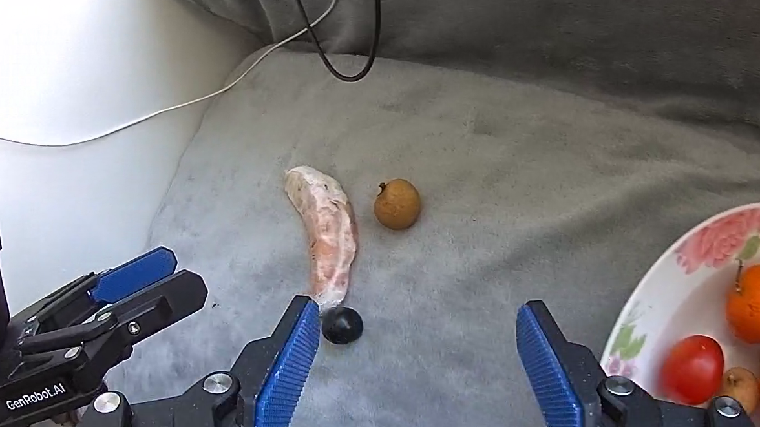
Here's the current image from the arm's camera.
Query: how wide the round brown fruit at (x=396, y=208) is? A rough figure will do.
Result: roughly 1 inch
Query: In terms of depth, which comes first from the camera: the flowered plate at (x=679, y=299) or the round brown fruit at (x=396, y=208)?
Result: the flowered plate
